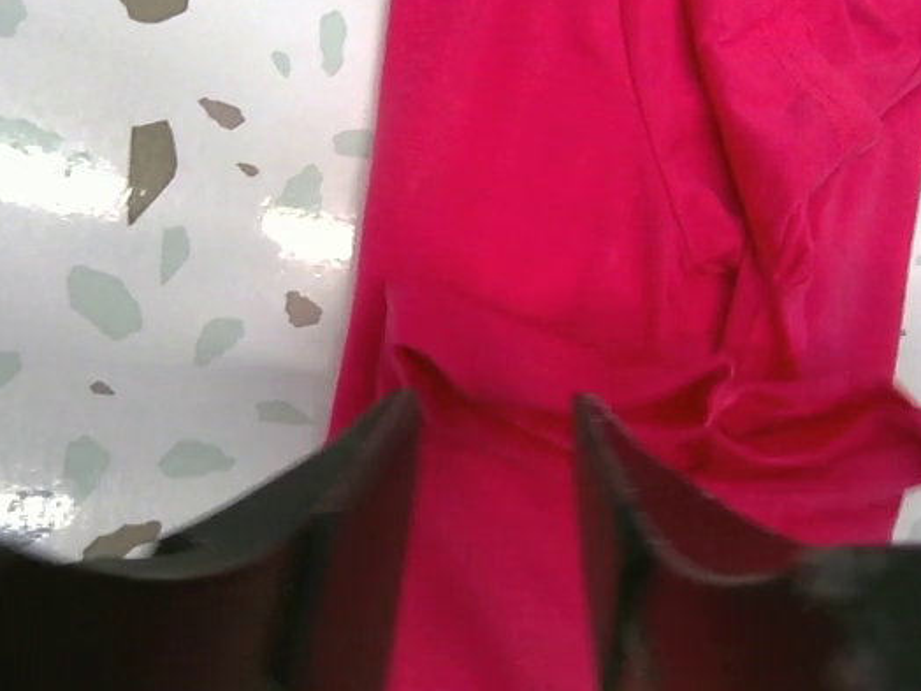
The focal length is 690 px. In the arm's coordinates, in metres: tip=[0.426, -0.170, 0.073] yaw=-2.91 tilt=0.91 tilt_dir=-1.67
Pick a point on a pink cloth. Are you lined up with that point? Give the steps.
Pink cloth: at (663, 74)
Where the gripper would land if lowered vertically: (439, 381)
Gap right in the picture ≈ 0.077 m
Gap up in the picture ≈ 0.097 m
Picture right, in the arm's axes = (cos(yaw), sin(yaw)) = (cos(-2.91), sin(-2.91)) = (-0.973, -0.230)
Picture up, in the arm's axes = (-sin(yaw), cos(yaw)) = (0.230, -0.973)
Move = gap right * picture right + gap up * picture up = 0.077 * (-0.973, -0.230) + 0.097 * (0.230, -0.973) = (-0.053, -0.112) m
New position = tip + move = (0.426, -0.170) + (-0.053, -0.112) = (0.373, -0.282) m
Length of the move = sqrt((-0.053)^2 + (-0.112)^2) = 0.124 m
Lined up (within 0.02 m)? 0.124 >= 0.02, so no
